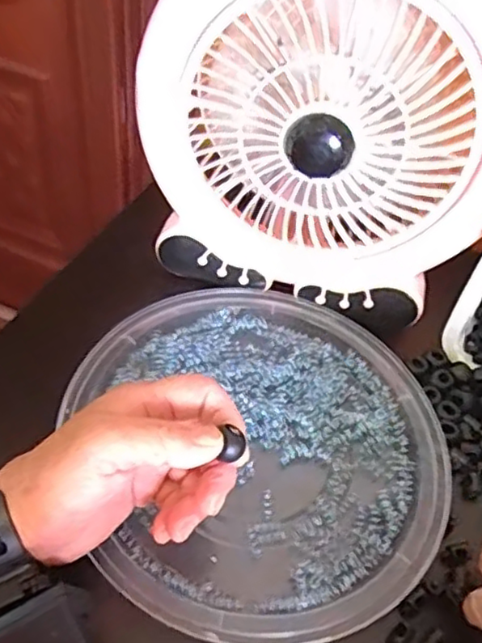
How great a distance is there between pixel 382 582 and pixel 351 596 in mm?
18

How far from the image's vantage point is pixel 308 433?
41.2 centimetres

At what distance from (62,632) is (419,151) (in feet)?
1.059

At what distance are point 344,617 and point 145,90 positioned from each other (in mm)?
335

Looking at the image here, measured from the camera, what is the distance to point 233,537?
0.365 meters

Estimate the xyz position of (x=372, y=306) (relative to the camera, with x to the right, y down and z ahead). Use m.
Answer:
(0.093, -0.011, 0.463)

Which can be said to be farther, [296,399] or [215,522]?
[296,399]

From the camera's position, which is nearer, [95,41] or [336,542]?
[336,542]

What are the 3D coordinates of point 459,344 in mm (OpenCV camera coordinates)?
(153, 17, 459)

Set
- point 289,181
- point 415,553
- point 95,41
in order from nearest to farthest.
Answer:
point 415,553
point 289,181
point 95,41

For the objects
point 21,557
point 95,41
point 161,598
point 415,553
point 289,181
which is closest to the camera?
point 21,557

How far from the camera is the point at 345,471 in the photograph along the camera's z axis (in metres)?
0.400

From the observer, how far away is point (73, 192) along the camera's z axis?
106.9cm

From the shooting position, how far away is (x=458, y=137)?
38.1cm

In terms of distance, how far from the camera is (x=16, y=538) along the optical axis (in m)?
0.279

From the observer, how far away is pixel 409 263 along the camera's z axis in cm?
44.6

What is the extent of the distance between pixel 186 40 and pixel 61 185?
0.757 metres

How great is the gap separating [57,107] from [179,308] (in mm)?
615

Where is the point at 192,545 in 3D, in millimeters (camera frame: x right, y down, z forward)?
(-29, 129, 359)

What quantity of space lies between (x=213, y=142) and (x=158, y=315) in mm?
126

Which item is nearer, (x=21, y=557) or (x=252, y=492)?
(x=21, y=557)

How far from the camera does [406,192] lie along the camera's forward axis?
0.410 m

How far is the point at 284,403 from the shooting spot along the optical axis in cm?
42.2
